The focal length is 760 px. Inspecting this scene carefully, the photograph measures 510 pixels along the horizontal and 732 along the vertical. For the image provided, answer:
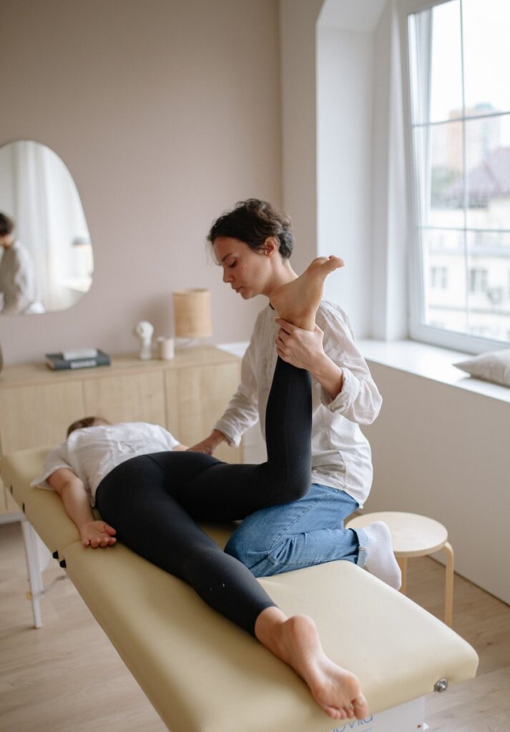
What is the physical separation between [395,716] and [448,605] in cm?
95

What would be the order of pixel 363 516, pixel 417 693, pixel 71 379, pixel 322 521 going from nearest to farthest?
pixel 417 693, pixel 322 521, pixel 363 516, pixel 71 379

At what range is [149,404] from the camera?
3.18 metres

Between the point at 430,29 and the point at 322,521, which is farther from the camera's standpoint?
the point at 430,29

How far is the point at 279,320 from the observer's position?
1.72 metres

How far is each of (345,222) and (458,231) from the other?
0.54 m

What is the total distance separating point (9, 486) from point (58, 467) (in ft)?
0.93

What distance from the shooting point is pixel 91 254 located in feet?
11.0

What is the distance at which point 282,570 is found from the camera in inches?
66.9

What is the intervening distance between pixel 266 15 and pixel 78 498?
2505 millimetres

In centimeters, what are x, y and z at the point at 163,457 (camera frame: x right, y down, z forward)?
(-24, 24, 202)

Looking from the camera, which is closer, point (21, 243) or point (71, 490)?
point (71, 490)

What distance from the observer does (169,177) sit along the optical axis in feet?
11.4

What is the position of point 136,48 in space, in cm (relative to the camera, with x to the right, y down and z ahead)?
(-51, -137, 329)

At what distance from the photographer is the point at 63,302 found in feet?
11.0

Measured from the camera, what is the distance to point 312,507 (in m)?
1.84

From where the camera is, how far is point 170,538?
1691mm

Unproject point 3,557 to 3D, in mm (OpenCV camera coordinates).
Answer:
(-986, 751, 2996)

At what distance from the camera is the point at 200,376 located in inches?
128

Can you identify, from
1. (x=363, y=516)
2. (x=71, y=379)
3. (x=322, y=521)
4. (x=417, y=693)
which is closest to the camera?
(x=417, y=693)

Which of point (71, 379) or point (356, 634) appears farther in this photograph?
point (71, 379)

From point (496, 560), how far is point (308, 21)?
233cm

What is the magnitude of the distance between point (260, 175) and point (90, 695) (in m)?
2.43
